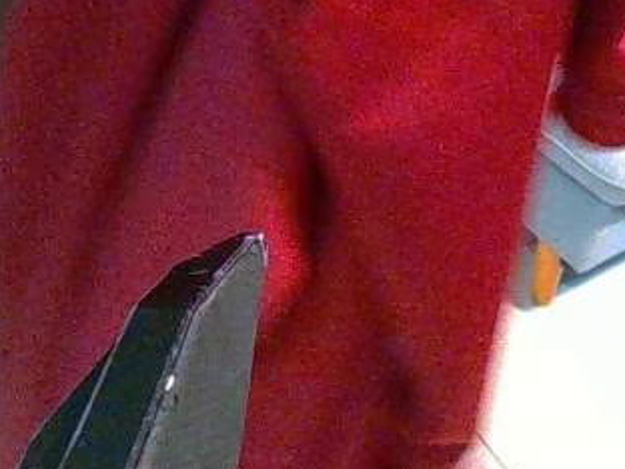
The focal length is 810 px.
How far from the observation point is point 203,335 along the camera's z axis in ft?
0.297

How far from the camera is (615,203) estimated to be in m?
0.957

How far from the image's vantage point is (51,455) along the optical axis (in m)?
0.080

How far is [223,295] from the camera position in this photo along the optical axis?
0.098 m

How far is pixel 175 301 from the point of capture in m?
0.095
